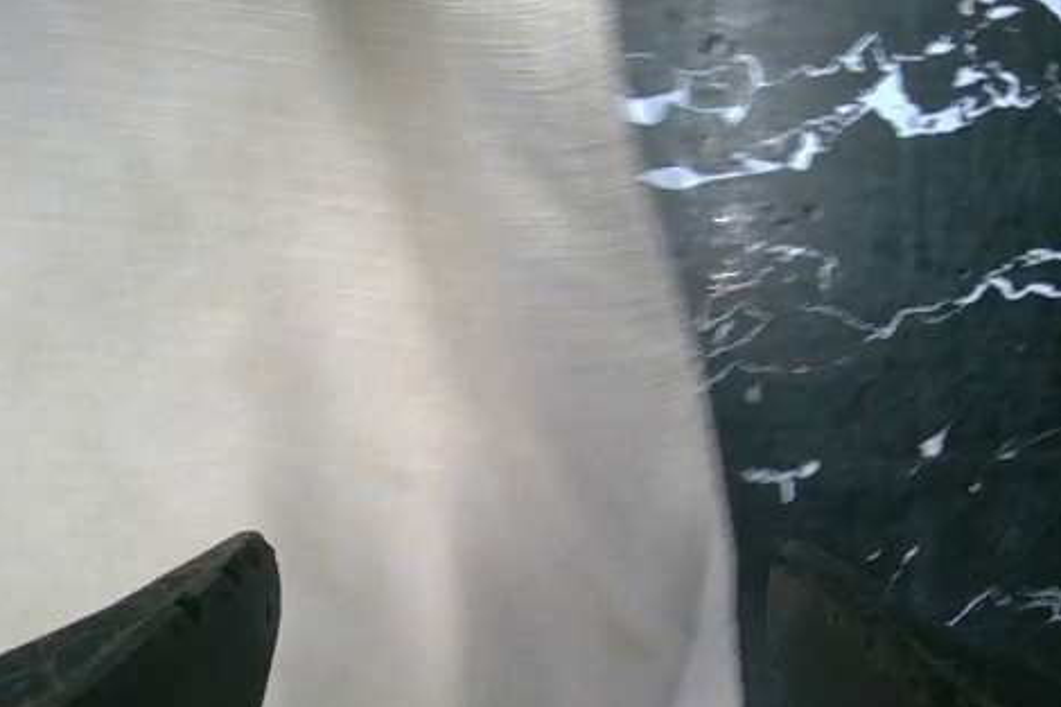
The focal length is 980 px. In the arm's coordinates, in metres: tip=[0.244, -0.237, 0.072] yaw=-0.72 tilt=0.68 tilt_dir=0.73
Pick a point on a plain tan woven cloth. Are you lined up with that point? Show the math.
Plain tan woven cloth: at (132, 249)
Spot straight below the gripper: (498, 466)
Gap right in the image ~ -0.071 m
Gap up in the image ~ 0.045 m
Image right, in the arm's axes = (cos(yaw), sin(yaw)) = (cos(-0.72), sin(-0.72)) = (0.752, -0.659)
Image up, in the arm's axes = (-sin(yaw), cos(yaw)) = (0.659, 0.752)
Move = gap right * image right + gap up * image up = -0.071 * (0.752, -0.659) + 0.045 * (0.659, 0.752) = (-0.024, 0.081) m
Target = tip + move = (0.244, -0.237) + (-0.024, 0.081) = (0.220, -0.156) m
Distance to move = sqrt((-0.024)**2 + 0.081**2) = 0.084 m
Lined up (within 0.02 m)? 0.084 >= 0.02, so no
